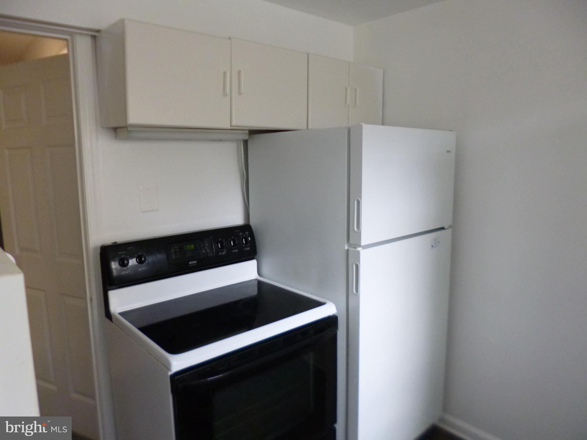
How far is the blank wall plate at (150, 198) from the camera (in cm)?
176.2
